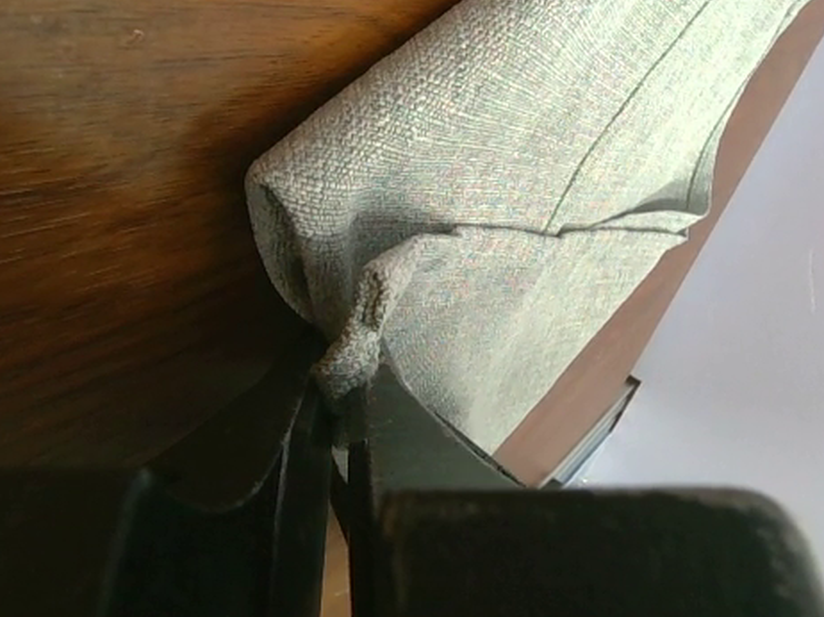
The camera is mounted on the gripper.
What lateral offset do the fingertips have to make up to be aligned with the cloth @ (469, 207)? right by 3 centimeters
If I'm looking through this camera, how far away is the cloth @ (469, 207)? 17 centimeters
